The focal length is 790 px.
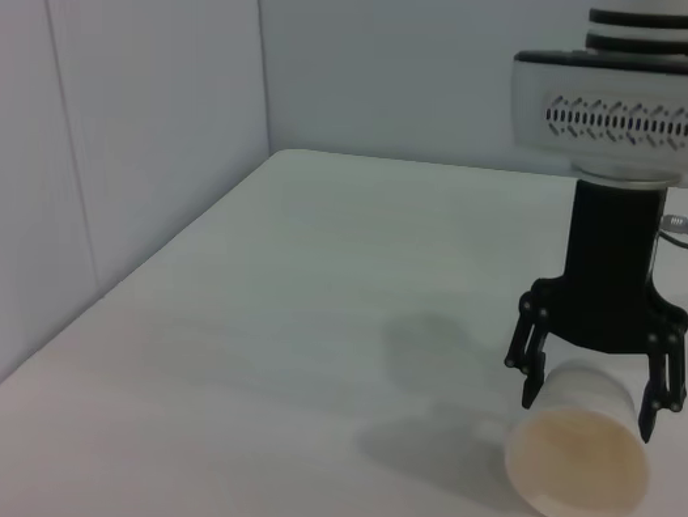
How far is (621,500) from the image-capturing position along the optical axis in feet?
1.33

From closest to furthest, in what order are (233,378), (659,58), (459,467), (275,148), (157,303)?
(659,58) < (459,467) < (233,378) < (157,303) < (275,148)

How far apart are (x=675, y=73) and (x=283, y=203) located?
526 mm

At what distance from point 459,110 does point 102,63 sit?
1.368ft

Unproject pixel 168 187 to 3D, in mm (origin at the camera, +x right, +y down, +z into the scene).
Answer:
(-159, -64, 726)

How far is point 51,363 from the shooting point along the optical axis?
55.7cm

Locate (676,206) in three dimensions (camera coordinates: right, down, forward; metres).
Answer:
(0.343, -0.054, 0.821)

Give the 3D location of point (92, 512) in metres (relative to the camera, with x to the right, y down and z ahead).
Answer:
(-0.134, 0.136, 0.432)

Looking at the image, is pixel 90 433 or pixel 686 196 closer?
pixel 90 433

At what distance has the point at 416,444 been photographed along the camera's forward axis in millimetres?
482

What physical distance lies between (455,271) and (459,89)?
0.891ft

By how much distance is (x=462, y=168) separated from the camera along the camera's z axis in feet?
3.00

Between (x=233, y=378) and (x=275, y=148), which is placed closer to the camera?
(x=233, y=378)

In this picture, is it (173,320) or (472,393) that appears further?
(173,320)

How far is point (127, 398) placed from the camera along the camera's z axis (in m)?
0.52

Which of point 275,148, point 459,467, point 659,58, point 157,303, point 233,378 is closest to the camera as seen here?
point 659,58

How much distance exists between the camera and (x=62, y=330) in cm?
59.7

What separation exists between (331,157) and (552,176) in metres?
0.26

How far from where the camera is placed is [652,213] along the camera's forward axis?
1.253 ft

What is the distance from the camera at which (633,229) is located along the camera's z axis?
0.39 m

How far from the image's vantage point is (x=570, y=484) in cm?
41.4

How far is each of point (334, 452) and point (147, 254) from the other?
0.31 meters

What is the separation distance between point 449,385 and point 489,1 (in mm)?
457
